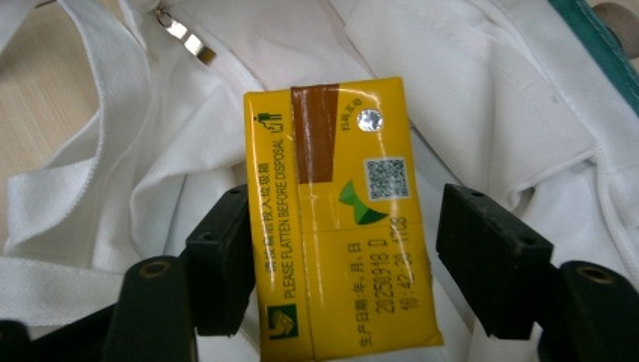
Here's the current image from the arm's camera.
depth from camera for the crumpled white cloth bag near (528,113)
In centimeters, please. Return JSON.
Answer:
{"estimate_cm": 14.5}
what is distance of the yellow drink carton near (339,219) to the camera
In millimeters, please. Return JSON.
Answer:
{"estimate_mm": 74}
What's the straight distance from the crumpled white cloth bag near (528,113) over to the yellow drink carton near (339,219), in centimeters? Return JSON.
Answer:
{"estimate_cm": 12.1}
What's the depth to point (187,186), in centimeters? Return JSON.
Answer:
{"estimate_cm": 16.5}
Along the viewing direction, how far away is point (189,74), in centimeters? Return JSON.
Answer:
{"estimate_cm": 17.2}
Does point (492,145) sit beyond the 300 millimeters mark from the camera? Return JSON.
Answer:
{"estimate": false}
